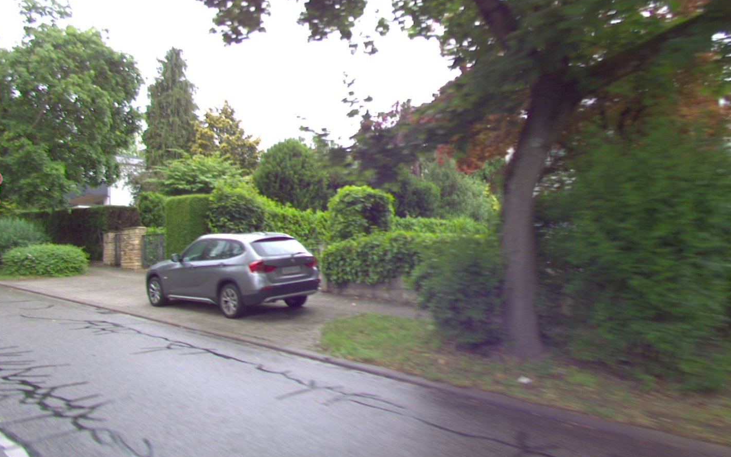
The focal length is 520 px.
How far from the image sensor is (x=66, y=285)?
15.8 metres

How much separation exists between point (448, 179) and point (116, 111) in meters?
17.2

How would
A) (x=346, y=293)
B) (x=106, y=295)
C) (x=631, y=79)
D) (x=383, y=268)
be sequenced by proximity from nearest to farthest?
1. (x=631, y=79)
2. (x=383, y=268)
3. (x=346, y=293)
4. (x=106, y=295)

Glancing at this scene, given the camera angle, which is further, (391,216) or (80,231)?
(80,231)

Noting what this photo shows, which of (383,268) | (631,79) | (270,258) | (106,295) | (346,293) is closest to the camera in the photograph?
(631,79)

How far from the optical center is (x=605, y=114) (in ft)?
15.3

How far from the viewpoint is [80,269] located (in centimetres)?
1880

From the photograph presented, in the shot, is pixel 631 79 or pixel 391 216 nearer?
pixel 631 79

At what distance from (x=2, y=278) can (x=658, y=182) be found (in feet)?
65.2

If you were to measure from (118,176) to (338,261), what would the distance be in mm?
16392

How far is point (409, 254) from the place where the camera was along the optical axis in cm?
1100

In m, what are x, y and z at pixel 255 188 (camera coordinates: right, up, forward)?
(-3.68, 1.30, 17.31)

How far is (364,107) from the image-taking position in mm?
6534

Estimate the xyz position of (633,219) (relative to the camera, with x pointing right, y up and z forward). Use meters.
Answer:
(2.53, 0.08, 4.83)

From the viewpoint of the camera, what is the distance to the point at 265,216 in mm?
17530

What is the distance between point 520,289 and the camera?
6048 millimetres

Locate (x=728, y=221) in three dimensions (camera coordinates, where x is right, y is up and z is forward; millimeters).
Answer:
(3263, 61, 4567)

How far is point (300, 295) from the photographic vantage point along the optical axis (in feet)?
32.1

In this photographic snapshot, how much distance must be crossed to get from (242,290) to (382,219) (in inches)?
202

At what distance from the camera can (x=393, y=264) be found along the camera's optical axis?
1124 centimetres

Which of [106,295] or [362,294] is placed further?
[106,295]

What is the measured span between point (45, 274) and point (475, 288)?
17.3 metres

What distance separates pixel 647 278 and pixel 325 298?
801 cm
